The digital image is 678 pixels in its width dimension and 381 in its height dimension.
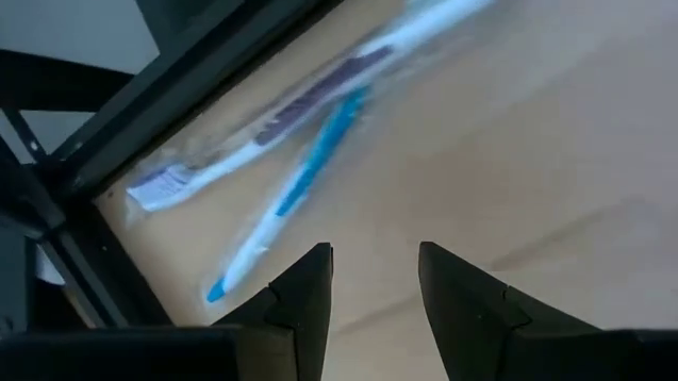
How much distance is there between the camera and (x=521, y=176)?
4.91 inches

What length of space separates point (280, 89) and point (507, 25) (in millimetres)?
85

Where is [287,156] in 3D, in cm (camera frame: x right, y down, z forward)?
(-2.1, -1.4, 14.4)

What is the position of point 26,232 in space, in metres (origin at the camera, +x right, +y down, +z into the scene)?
(-0.136, 0.018, 0.148)

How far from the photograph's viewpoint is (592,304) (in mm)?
128

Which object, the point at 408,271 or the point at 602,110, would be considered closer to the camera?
the point at 602,110

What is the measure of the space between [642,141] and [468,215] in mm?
60

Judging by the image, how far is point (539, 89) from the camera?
0.117 meters

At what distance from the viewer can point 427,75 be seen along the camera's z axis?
125 mm

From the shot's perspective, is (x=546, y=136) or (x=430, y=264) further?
(x=546, y=136)

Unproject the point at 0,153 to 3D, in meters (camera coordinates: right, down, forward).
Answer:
(-0.146, -0.016, 0.149)

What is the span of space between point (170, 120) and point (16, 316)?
133mm

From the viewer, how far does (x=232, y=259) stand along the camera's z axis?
16.0 centimetres

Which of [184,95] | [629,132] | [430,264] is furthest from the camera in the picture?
[184,95]

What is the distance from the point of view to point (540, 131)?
0.394ft

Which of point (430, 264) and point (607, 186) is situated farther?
point (607, 186)

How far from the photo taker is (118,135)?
0.147 m

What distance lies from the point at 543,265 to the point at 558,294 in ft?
0.043

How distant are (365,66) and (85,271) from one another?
0.515 ft

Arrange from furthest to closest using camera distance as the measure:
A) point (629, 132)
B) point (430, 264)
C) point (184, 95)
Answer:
point (184, 95)
point (629, 132)
point (430, 264)

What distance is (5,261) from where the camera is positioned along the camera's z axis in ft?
0.540

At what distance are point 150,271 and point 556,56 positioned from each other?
19.9 cm

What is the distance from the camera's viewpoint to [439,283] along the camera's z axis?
3.41 inches
